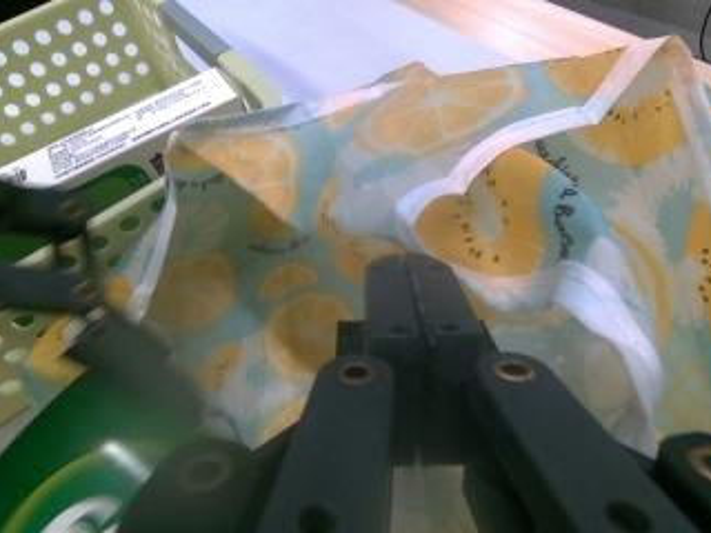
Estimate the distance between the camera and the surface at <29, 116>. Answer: About 33.5 cm.
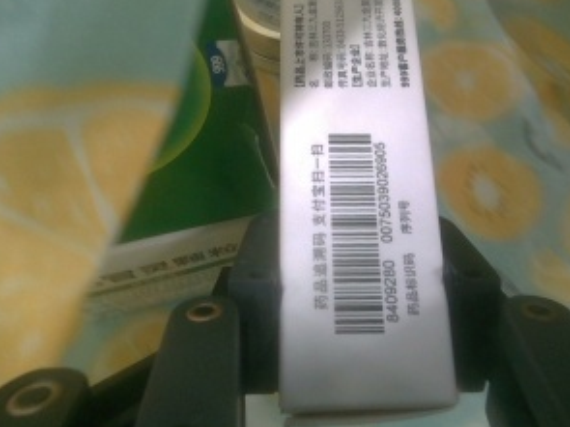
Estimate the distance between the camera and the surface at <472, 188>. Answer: About 19.1 cm.
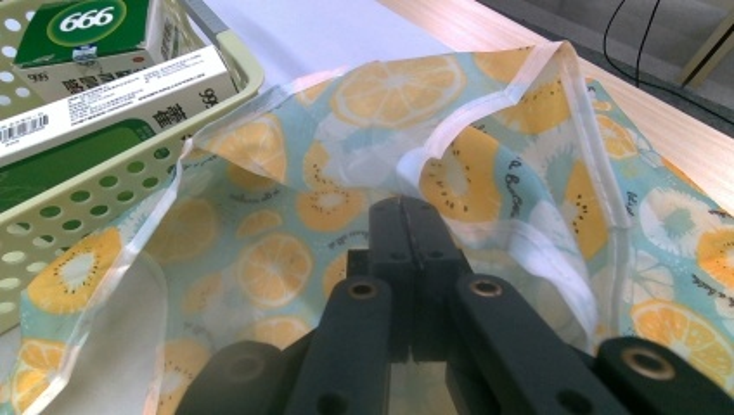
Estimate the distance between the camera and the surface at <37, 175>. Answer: About 18.7 cm.
